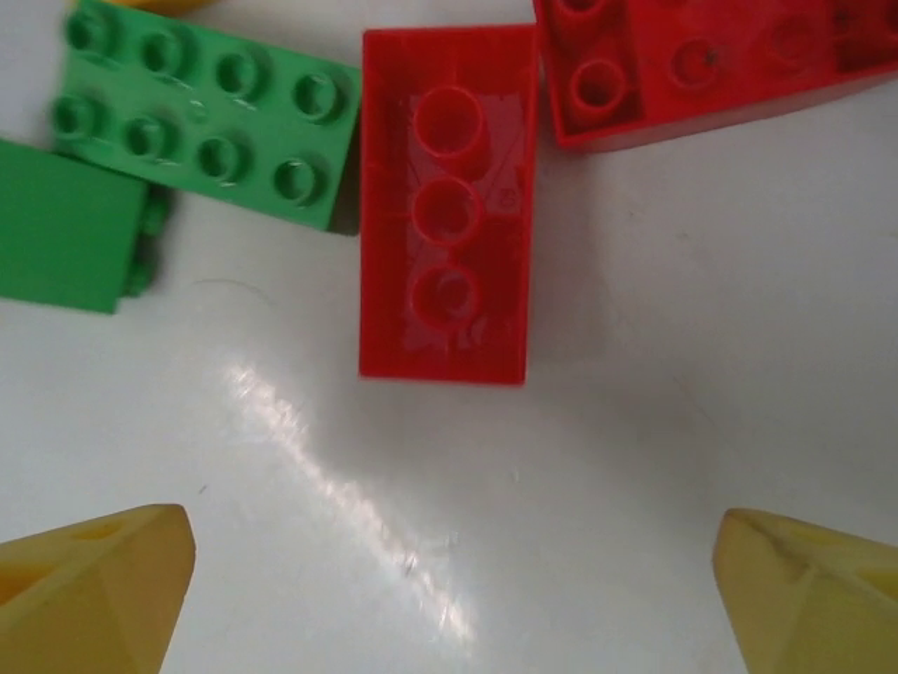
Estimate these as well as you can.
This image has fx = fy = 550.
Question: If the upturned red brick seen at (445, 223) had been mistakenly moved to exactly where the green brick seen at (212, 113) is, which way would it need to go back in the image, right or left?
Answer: right

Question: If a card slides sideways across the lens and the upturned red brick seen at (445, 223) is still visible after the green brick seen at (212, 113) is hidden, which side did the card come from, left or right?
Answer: left

